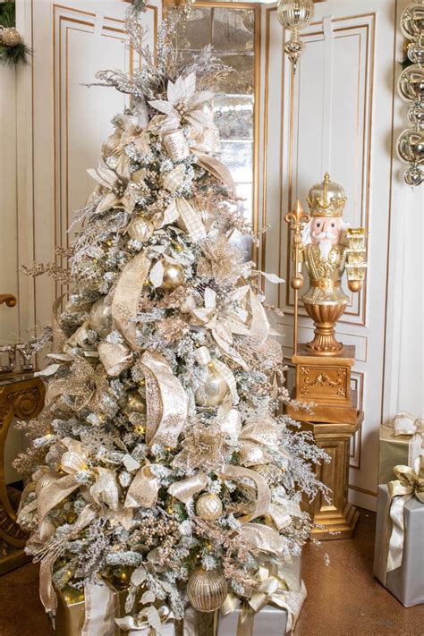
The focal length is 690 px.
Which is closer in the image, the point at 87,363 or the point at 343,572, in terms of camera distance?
the point at 87,363

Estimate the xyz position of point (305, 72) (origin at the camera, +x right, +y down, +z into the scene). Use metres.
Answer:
(0.46, -1.20, 3.36)

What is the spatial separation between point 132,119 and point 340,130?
1.45m

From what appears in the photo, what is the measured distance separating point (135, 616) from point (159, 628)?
0.08m

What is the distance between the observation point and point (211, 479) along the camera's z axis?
2.08 metres

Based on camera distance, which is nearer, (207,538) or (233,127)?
(207,538)

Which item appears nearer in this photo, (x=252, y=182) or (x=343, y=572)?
(x=343, y=572)

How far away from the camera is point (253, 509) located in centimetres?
208

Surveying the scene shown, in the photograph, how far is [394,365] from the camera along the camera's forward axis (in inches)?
128

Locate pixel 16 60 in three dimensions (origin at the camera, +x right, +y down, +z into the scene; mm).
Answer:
(-908, -1197, 3193)

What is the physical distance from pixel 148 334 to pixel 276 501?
68cm

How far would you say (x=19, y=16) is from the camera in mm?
3146

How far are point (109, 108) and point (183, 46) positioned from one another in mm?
473

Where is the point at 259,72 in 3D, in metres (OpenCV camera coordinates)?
(0.24, -1.24, 3.46)

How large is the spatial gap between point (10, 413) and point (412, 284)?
1890 millimetres

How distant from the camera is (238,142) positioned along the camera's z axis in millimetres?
3512

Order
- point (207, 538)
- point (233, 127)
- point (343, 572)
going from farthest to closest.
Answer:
point (233, 127) > point (343, 572) > point (207, 538)

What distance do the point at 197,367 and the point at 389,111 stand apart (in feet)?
5.67

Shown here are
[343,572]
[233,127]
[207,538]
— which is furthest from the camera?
[233,127]

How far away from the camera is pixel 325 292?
3.02 meters

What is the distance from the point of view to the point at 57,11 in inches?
124

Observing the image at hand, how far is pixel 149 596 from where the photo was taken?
79.1 inches

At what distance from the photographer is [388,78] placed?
312 cm
